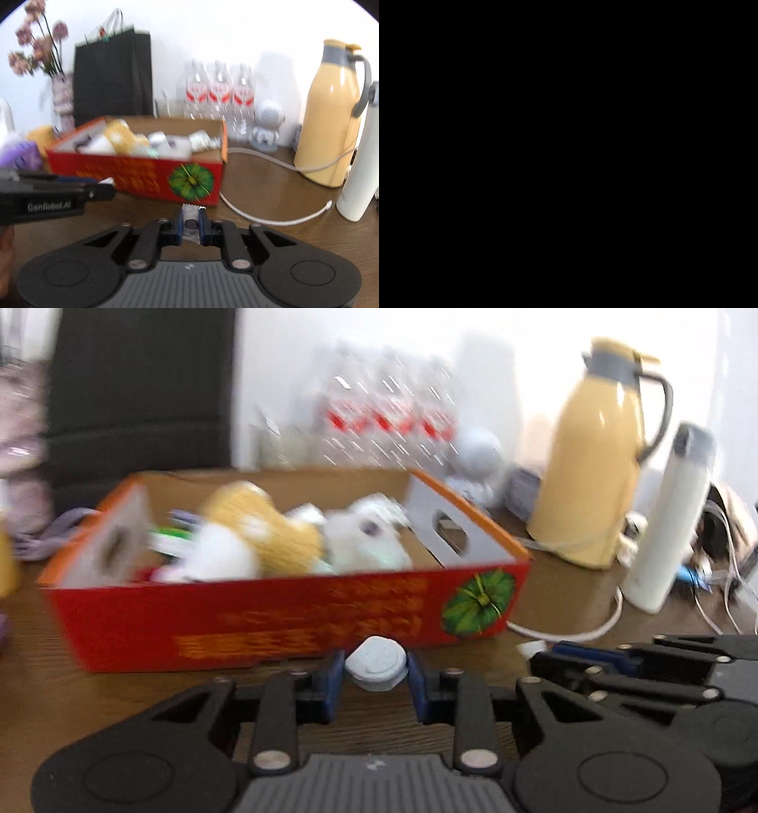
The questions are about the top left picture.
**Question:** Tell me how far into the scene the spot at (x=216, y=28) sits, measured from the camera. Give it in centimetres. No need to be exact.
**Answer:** 37 centimetres

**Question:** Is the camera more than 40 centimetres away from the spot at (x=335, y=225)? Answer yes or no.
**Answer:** no

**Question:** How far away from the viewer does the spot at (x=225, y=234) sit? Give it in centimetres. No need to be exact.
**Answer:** 8 centimetres

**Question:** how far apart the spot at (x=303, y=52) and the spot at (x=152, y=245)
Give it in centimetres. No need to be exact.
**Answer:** 57 centimetres

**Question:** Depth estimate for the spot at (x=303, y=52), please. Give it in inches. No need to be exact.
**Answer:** 13 inches

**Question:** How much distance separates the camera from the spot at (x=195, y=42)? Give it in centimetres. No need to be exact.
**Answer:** 41 centimetres

